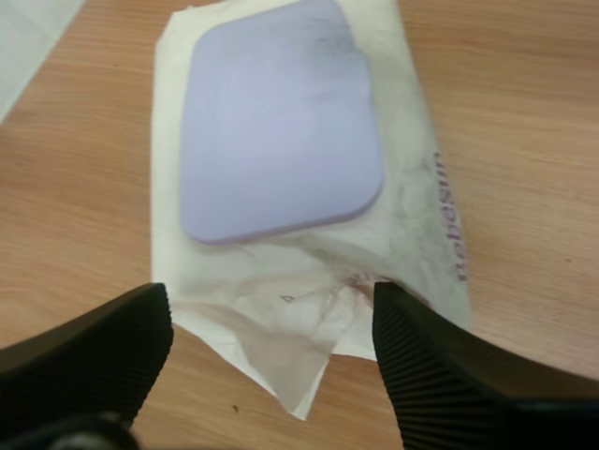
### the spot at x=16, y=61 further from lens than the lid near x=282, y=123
Yes.

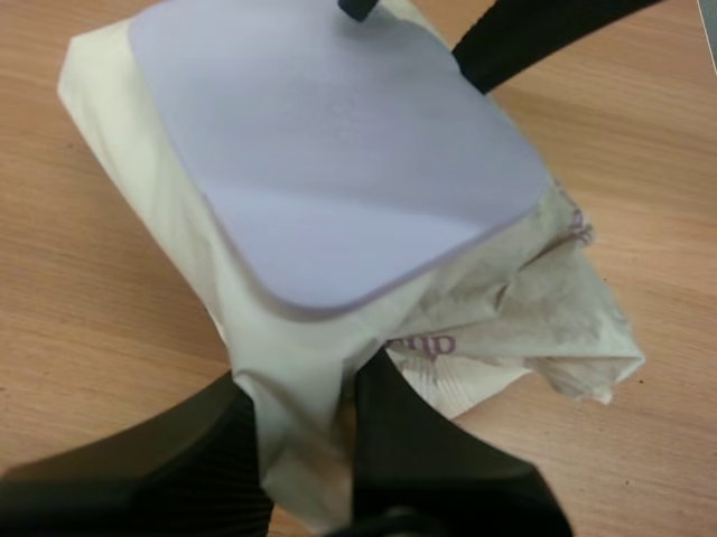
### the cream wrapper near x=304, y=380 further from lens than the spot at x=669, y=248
No.

